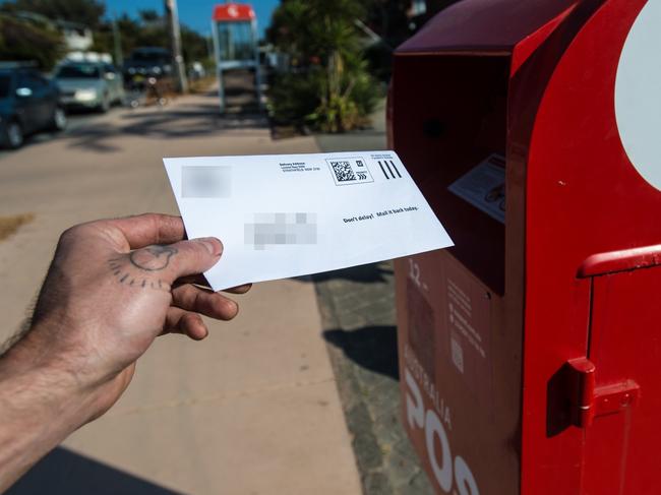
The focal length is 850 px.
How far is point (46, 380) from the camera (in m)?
0.663
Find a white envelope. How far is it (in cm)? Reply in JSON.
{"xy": [302, 212], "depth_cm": 70.5}
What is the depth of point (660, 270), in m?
0.728
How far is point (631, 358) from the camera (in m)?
0.751
